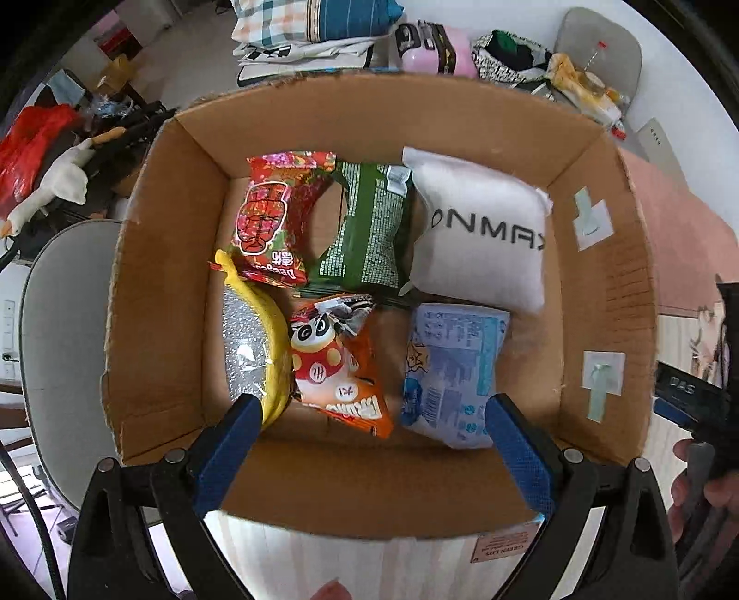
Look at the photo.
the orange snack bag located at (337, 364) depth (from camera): 169 millimetres.
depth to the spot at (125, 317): 138 millimetres.
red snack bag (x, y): (272, 217)
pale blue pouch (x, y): (448, 368)
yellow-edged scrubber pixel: (258, 341)
